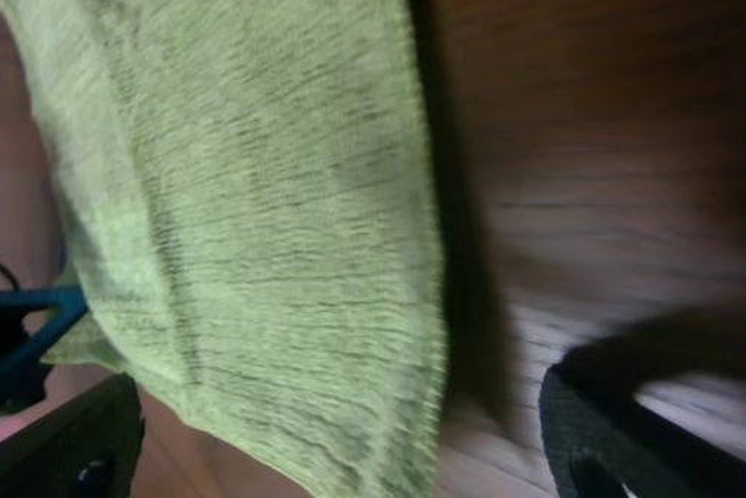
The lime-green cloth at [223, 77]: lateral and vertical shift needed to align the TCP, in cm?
left 3.5 and up 5.2

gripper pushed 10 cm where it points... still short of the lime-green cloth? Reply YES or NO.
NO

